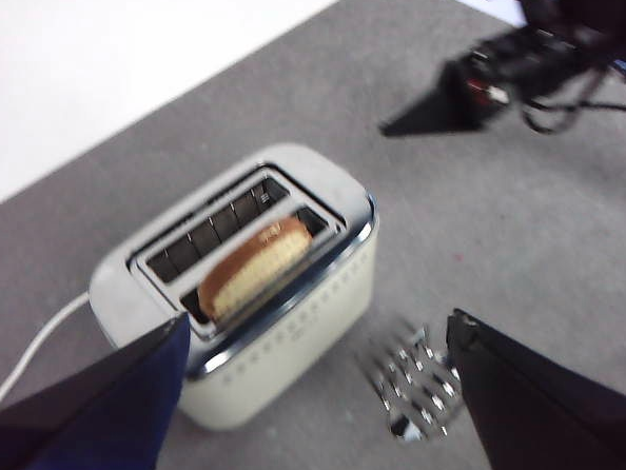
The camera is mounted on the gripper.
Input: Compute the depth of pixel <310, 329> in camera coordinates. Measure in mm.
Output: 448 mm
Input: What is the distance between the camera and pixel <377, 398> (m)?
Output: 0.516 m
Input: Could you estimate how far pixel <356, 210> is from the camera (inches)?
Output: 17.1 in
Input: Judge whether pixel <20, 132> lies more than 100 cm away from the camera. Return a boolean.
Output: false
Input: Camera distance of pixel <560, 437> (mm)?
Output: 83 mm
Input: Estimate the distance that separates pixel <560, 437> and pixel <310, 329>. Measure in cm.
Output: 37.2 cm
